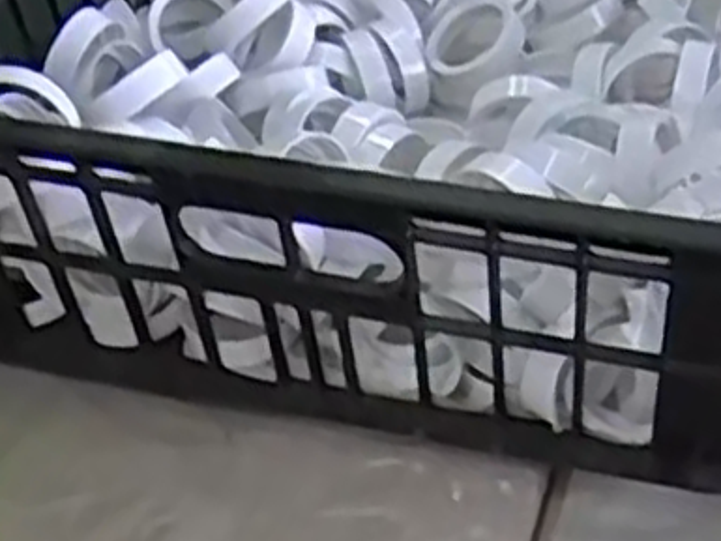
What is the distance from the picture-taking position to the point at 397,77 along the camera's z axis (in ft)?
2.055

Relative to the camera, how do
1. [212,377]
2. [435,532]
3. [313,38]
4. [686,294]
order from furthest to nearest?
[313,38] > [212,377] > [435,532] > [686,294]

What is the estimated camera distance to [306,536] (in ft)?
1.538

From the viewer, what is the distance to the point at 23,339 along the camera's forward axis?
548 millimetres

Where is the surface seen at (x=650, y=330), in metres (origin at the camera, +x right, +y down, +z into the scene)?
(0.108, 0.022, 0.441)

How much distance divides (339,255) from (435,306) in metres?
0.044

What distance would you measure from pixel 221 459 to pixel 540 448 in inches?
5.20

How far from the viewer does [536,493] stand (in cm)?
47.4

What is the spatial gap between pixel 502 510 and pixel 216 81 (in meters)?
0.254

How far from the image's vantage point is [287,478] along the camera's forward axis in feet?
1.605

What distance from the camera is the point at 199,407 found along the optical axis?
0.523m

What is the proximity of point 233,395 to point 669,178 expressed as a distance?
204 millimetres

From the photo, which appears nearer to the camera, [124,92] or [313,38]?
[124,92]

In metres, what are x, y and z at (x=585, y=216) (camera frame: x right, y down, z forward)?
(0.073, -0.018, 0.390)

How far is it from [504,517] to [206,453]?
5.07 inches

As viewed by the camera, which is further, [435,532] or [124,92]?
[124,92]

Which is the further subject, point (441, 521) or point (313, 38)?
point (313, 38)

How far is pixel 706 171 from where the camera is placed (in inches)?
18.05

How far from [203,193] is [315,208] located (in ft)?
0.140

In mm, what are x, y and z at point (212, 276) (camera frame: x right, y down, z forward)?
(-58, 3, 478)

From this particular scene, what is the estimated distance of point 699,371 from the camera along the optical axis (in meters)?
0.426

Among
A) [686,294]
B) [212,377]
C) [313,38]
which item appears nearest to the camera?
[686,294]

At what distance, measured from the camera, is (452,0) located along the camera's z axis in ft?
2.182
